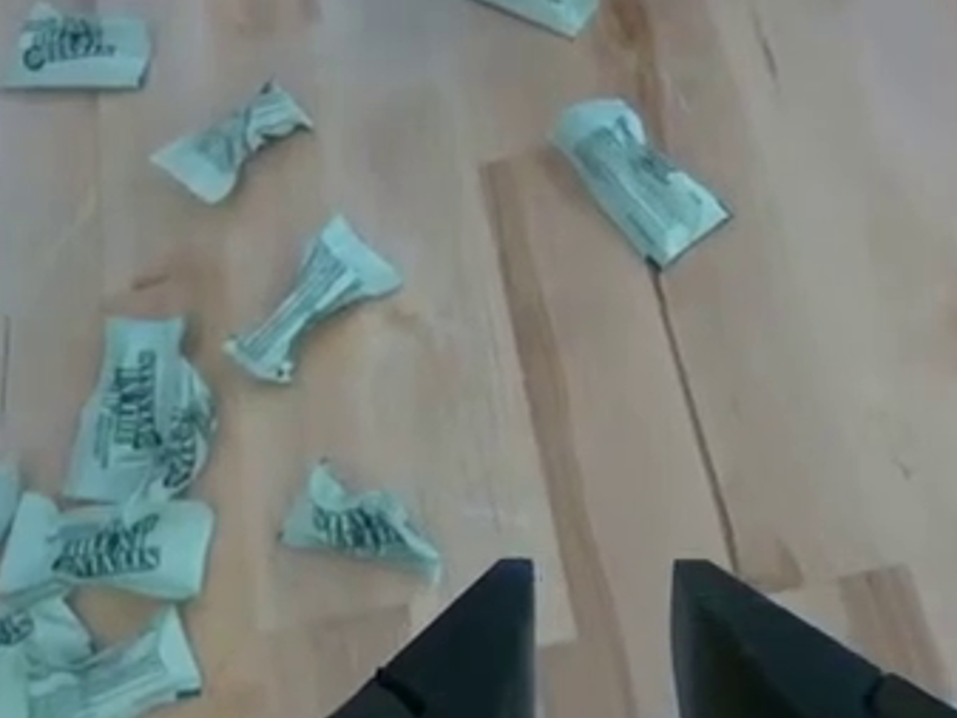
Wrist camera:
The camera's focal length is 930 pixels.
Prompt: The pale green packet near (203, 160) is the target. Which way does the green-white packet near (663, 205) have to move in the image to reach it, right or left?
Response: Left

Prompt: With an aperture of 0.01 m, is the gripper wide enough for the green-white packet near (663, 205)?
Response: No

